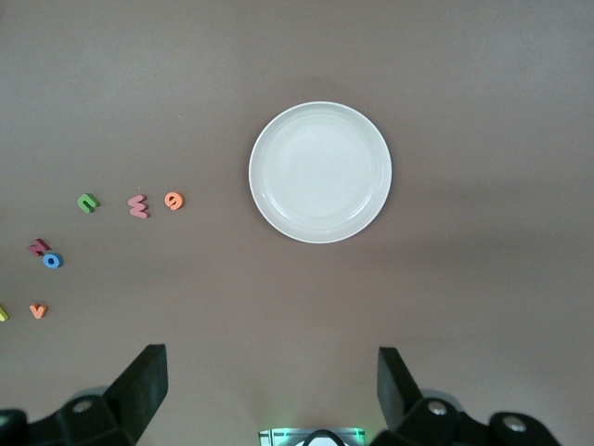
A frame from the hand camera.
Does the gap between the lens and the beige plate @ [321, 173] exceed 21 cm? Yep.
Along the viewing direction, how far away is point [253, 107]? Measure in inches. 19.7 in.
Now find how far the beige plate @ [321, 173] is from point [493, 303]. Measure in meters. 0.351 m.
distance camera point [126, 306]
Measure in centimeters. 60.0 cm.
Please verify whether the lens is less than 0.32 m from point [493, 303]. Nope.
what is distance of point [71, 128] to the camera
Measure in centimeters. 51.6 cm.
